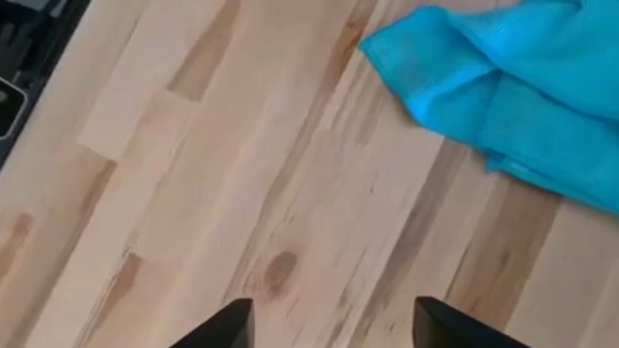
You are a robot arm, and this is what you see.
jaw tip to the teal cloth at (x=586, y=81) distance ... 28.8 centimetres
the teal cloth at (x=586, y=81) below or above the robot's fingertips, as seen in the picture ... above
